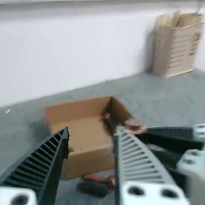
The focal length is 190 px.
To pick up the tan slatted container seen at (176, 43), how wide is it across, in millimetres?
Approx. 147 mm.
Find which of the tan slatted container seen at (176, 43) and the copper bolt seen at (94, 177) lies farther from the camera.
The tan slatted container.
